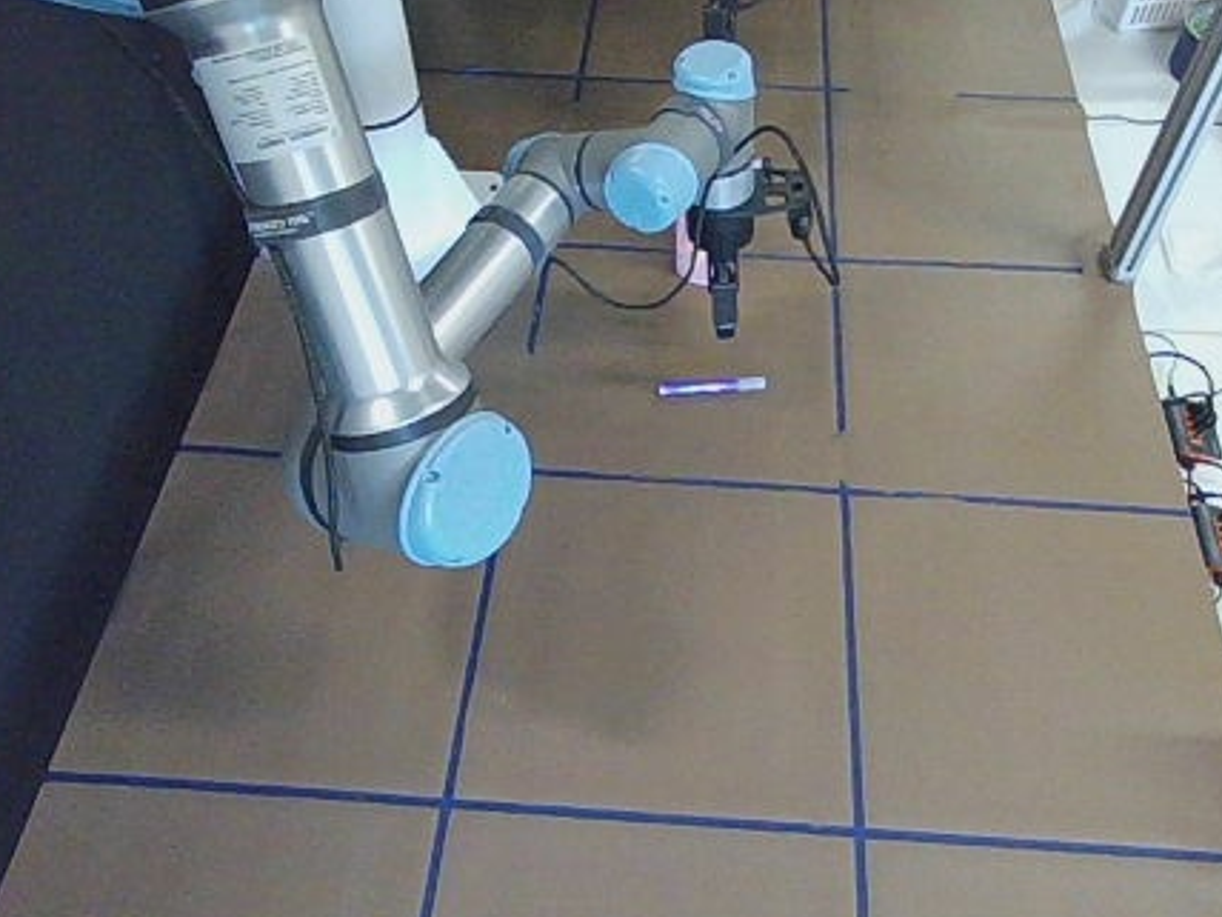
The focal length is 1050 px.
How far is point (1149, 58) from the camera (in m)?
1.926
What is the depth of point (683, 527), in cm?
120.9
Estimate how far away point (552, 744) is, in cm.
105.8
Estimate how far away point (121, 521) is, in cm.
134.0
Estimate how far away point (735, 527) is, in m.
1.211
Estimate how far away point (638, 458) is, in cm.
126.3
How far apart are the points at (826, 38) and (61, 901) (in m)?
1.650
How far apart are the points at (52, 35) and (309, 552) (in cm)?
59.2
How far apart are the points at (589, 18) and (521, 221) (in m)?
1.007
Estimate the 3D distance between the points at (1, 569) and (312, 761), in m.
0.389
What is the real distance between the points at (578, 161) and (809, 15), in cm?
102.9
